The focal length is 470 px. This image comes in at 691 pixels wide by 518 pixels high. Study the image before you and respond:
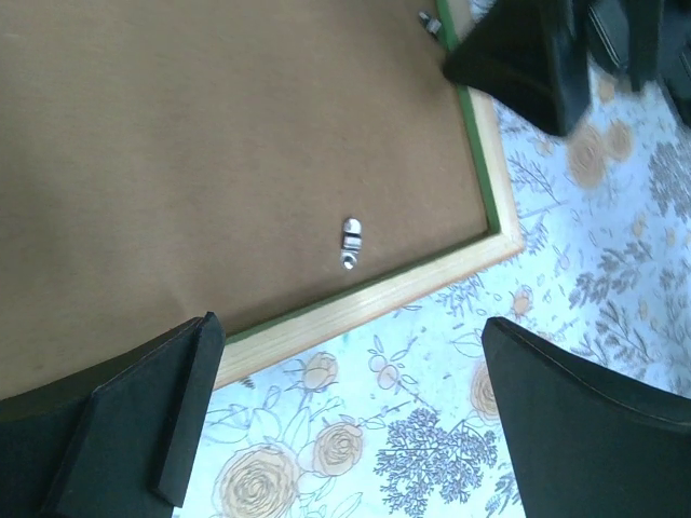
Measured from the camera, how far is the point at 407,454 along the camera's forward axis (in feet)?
0.795

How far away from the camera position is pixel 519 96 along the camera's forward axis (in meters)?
0.207

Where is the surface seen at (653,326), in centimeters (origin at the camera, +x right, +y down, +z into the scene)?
(24.2, 5.3, 35.4)

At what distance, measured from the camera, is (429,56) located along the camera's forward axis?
0.239 meters

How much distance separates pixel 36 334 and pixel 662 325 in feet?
1.348

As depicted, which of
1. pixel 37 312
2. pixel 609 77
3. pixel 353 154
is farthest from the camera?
pixel 609 77

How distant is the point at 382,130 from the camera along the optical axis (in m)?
0.226

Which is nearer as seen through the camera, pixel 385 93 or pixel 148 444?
pixel 148 444

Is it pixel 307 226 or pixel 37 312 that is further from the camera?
pixel 307 226

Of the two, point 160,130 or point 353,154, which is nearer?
point 160,130

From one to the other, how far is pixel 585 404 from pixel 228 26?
0.614 ft

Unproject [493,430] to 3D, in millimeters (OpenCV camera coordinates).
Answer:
(88, 102, 272)

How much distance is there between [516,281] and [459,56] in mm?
136

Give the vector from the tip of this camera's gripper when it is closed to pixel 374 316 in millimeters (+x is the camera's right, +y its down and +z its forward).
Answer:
(12, 7, 70)

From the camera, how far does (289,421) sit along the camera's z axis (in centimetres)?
21.2

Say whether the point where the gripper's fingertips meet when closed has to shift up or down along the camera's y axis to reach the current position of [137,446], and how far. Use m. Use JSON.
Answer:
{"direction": "down", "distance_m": 0.018}

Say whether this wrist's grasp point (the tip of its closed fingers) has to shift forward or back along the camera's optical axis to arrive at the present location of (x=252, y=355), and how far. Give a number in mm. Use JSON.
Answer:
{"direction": "forward", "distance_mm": 45}

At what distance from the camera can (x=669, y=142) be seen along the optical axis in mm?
366

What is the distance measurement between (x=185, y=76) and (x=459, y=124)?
0.141m

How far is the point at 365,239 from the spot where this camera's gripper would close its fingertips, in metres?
0.078

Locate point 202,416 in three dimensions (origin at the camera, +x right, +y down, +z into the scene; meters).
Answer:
(-0.041, 0.045, 0.134)

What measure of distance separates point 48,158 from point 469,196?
0.193 m

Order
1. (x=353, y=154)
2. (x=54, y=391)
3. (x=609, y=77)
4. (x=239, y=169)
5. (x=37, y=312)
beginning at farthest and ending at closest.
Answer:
(x=609, y=77) → (x=353, y=154) → (x=239, y=169) → (x=37, y=312) → (x=54, y=391)

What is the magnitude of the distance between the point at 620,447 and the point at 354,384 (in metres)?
0.165

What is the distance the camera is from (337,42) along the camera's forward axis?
0.703ft

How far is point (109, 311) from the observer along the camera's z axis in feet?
0.557

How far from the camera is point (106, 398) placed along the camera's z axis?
8.3 cm
